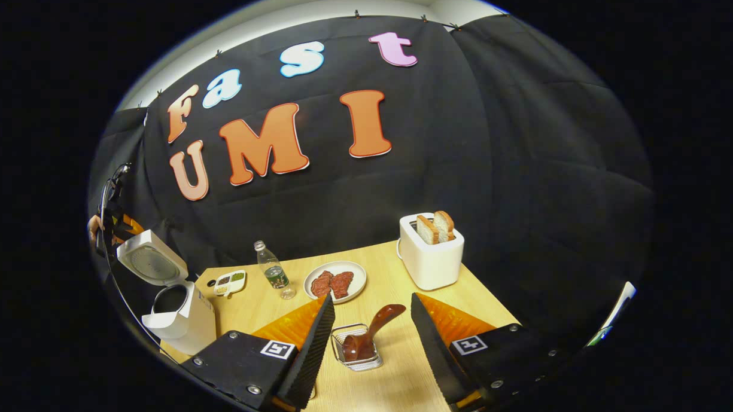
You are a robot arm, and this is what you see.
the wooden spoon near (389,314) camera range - 0.214 metres
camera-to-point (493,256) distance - 0.787 metres
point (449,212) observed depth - 0.822 metres
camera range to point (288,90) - 0.572 metres
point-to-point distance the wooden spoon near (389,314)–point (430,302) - 0.129 metres
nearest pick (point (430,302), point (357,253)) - point (430,302)
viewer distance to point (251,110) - 0.572 metres
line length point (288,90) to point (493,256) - 1.251 metres
